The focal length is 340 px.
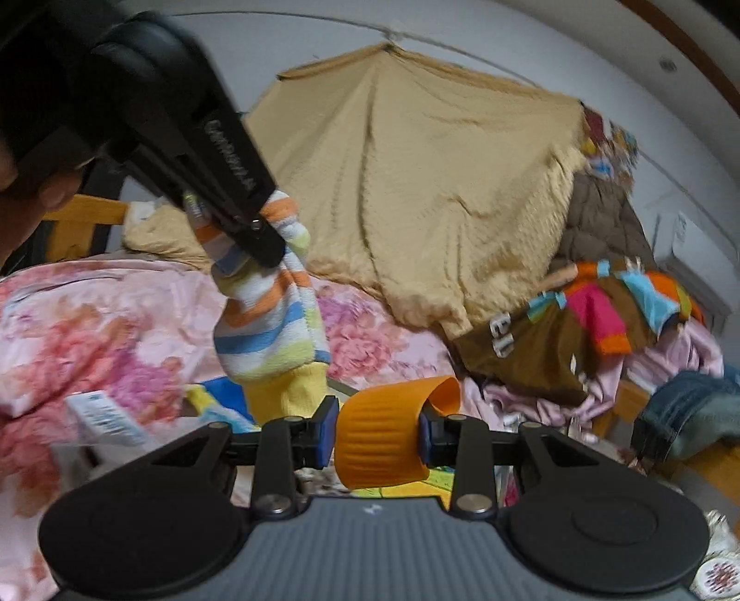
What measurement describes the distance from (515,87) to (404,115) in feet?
1.825

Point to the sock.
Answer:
[271,323]

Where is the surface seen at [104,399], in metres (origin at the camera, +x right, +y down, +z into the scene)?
(-0.273, 0.079, 0.261)

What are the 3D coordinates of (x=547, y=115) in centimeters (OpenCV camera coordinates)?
(73.8, -87.5, 113.2)

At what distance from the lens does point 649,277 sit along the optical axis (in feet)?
1.871

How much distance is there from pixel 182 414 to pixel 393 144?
1.071 meters

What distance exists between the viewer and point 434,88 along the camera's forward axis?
1146mm

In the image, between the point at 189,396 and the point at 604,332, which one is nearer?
the point at 189,396

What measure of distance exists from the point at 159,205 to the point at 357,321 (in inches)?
25.22

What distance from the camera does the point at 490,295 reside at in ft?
2.671

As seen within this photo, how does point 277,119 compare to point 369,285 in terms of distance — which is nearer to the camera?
point 369,285

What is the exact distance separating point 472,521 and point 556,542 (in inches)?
0.63

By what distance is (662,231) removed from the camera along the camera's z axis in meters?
1.199

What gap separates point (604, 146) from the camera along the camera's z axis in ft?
3.870

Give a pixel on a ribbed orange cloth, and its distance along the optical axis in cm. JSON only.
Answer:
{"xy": [383, 438], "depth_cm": 11.7}

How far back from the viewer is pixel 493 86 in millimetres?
1144

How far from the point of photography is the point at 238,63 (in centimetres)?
114.7

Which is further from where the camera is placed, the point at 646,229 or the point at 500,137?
the point at 646,229

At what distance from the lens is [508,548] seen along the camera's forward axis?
4.3 centimetres

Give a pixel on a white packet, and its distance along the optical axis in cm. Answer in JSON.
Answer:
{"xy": [107, 413], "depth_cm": 24.5}
